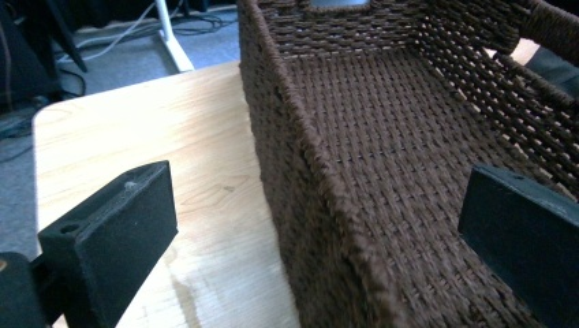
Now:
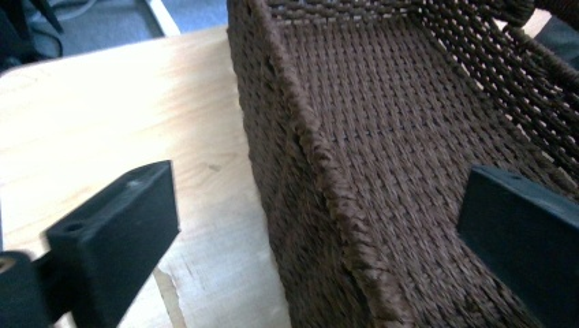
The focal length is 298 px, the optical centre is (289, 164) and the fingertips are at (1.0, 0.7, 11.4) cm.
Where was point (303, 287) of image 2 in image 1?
[312, 291]
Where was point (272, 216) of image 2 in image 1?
[282, 229]
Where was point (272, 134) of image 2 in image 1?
[281, 154]
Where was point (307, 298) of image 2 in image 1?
[315, 300]
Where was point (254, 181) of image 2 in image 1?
[266, 199]
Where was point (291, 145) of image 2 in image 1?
[297, 160]
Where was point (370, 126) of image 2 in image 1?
[373, 148]
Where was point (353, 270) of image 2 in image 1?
[349, 255]
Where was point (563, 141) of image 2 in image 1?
[558, 158]
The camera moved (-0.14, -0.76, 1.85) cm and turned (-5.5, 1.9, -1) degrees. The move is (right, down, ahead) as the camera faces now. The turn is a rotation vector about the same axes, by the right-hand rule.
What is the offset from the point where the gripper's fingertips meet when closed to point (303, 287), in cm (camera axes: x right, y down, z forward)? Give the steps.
In image 1: (312, 291)
Lens distortion: small
Corrected for the turn = (312, 291) rotated by (5.5, -1.9, 1) degrees = (300, 259)
Shift in y = 259 - 287 = -28 px
Pixels from centre = 259 - 164 = 95 px
Depth = (focal length × move down - pixels from centre × move ahead) / shift = (298 × (-0.76) - 95 × 1.85) / (-28) = (-226.48 - 175.75) / (-28) = -402.23 / (-28) = 14.4 cm
Right of the camera = (x - centre x) × depth / focal length = (303 - 289) × 14.4 / 298 = 0.7 cm
Down from the camera = (y - centre y) × depth / focal length = (287 - 164) × 14.4 / 298 = 5.9 cm
Offset = (right, down, depth) - fingertips = (0.7, 5.9, 14.4) - (1.0, 0.7, 11.4) = (-0.3, 5.2, 3.0) cm
Between the fingers? no
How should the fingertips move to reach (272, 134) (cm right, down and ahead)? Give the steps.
In image 1: (281, 154)
Lens distortion: small
Corrected for the turn = (281, 154) rotated by (5.5, -1.9, 1) degrees = (271, 125)
Shift in y = 125 - 134 = -9 px, too small to triangulate
Estimated depth ≈ 15.6 cm
Right of the camera = (x - centre x) × depth / focal length = (272 - 289) × 15.6 / 298 = -0.9 cm
Down from the camera = (y - centre y) × depth / focal length = (134 - 164) × 15.6 / 298 = -1.6 cm
Offset = (right, down, depth) - fingertips = (-0.9, -1.6, 15.6) - (1.0, 0.7, 11.4) = (-1.9, -2.3, 4.2) cm
Between the fingers? no
